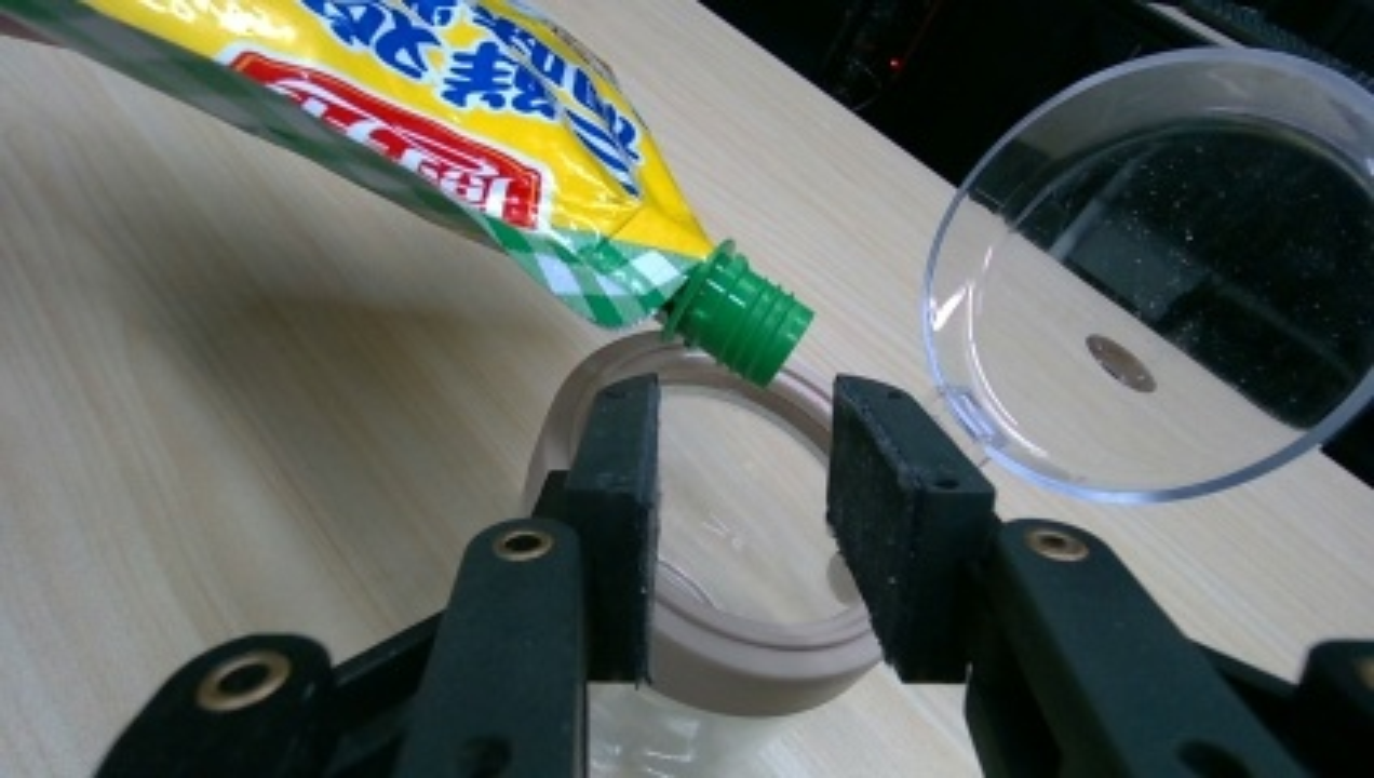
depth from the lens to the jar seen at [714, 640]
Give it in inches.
Around 4.3 inches
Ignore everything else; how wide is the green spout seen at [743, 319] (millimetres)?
Around 20 millimetres
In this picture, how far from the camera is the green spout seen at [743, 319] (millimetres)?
Around 113 millimetres
